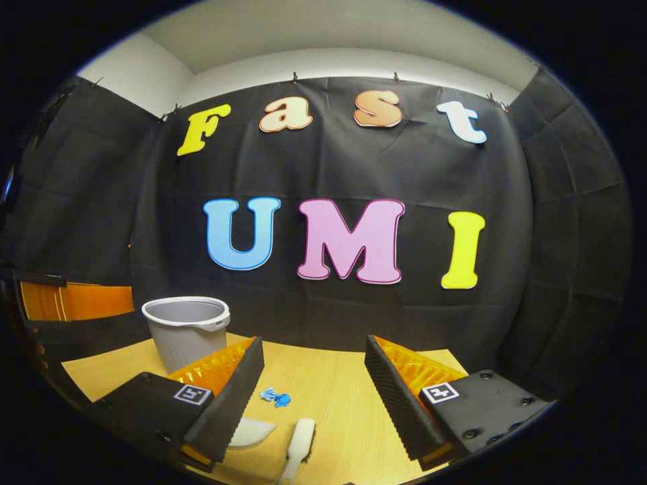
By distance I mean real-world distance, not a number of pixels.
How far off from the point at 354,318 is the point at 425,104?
957 mm

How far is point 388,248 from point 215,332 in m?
0.53

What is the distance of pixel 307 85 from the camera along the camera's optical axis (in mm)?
675

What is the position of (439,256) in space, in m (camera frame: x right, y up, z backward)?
(0.371, -0.050, -0.614)

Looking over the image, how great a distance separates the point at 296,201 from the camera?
2.190 feet

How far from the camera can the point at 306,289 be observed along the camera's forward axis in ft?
2.18

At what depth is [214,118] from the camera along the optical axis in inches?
28.37

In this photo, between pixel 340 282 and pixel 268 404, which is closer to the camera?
pixel 268 404

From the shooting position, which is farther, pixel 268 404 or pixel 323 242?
pixel 323 242

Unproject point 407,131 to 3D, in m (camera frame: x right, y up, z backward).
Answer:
(0.304, 0.444, -0.627)

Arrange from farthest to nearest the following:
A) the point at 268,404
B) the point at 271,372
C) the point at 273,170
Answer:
the point at 273,170, the point at 271,372, the point at 268,404

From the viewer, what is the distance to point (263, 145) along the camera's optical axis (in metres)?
0.69

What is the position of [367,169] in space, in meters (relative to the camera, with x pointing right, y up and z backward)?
(0.143, 0.264, -0.642)

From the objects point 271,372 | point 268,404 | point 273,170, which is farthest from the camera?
point 273,170

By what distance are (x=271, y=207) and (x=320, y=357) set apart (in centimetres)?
58.0

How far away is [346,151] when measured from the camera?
0.65 m

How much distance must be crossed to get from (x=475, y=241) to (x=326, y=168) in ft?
1.87

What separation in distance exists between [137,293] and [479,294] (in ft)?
4.63

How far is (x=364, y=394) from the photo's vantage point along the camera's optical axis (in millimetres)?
408

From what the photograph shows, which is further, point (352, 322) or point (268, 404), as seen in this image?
point (352, 322)

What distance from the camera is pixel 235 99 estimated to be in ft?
2.34

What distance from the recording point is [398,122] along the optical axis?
0.63 meters

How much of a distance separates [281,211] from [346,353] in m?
0.58
